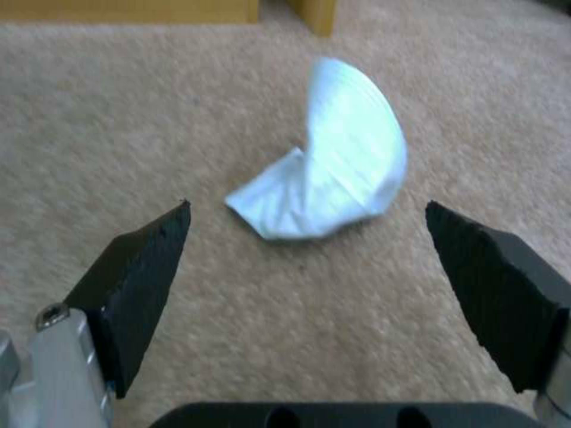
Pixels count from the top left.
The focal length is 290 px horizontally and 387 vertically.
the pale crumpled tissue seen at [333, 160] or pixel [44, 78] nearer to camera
the pale crumpled tissue seen at [333, 160]
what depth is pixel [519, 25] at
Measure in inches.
25.2in
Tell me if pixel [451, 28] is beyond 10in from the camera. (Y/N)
Y
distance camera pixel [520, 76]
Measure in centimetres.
44.7cm
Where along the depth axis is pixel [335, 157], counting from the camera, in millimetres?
183mm
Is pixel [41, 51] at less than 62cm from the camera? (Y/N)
Y
